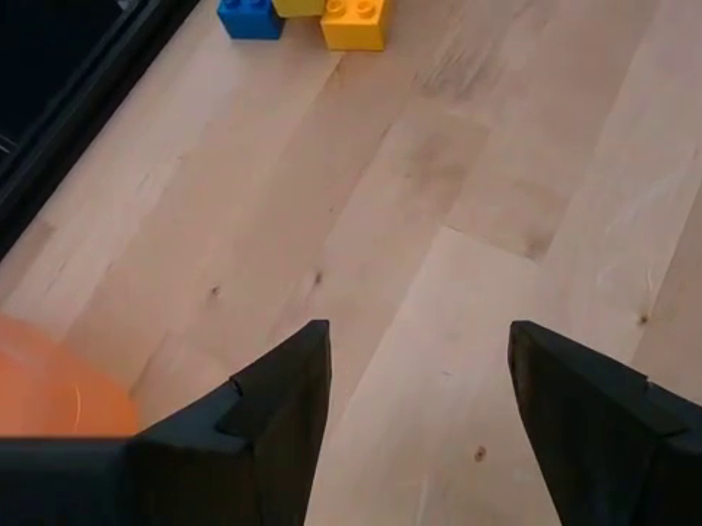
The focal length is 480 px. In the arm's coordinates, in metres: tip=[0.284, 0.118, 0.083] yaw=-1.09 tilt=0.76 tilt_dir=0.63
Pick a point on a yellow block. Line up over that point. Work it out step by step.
Yellow block: at (353, 22)
Spot straight below the gripper: (433, 401)
Gap right in the image ≈ -0.031 m
Gap up in the image ≈ 0.189 m
Image right, in the arm's axes = (cos(yaw), sin(yaw)) = (cos(-1.09), sin(-1.09)) = (0.462, -0.887)
Image up, in the arm's axes = (-sin(yaw), cos(yaw)) = (0.887, 0.462)
Move = gap right × image right + gap up × image up = -0.031 × (0.462, -0.887) + 0.189 × (0.887, 0.462) = (0.153, 0.115) m
New position = tip + move = (0.284, 0.118) + (0.153, 0.115) = (0.437, 0.233) m
Distance to move = √(0.153² + 0.115²) = 0.191 m
Lined up to begin with (within 0.02 m)? 0.191 ≥ 0.02, so no
